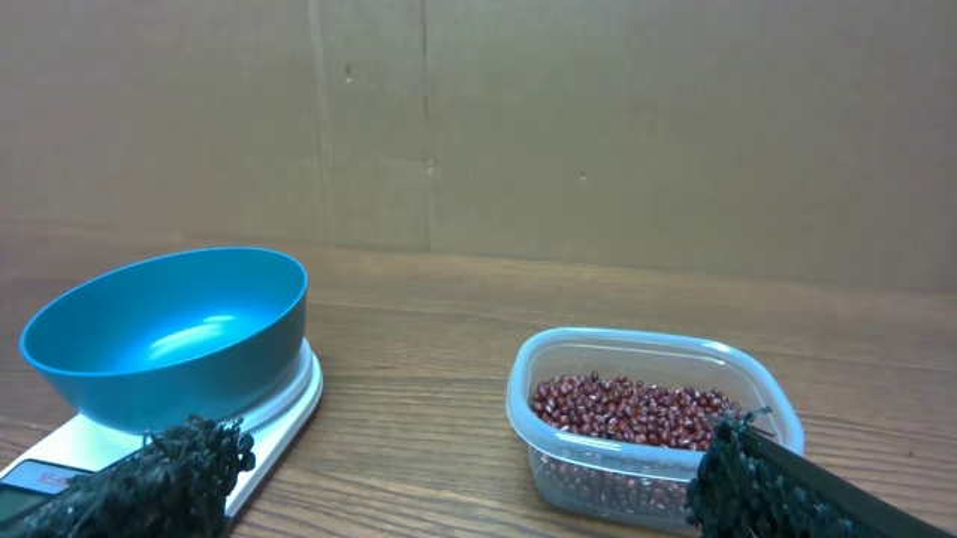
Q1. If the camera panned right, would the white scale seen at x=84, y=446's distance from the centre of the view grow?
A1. Yes

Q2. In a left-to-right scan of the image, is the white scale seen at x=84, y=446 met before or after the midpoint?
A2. Before

